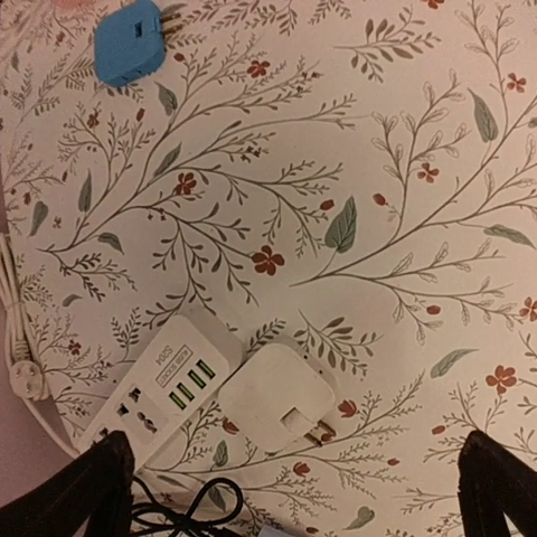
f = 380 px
If the arms must not cross, with one working from the image's left and the other from its right, which object goes to the right arm, the plug located at <280, 396> or the white universal socket located at <192, 355>?
(a) the plug
(b) the white universal socket
a
Looking at the front of a transparency of this image, is the white universal socket located at <192, 355> on the left or right of the plug located at <280, 396>?
(a) left
(b) right
a
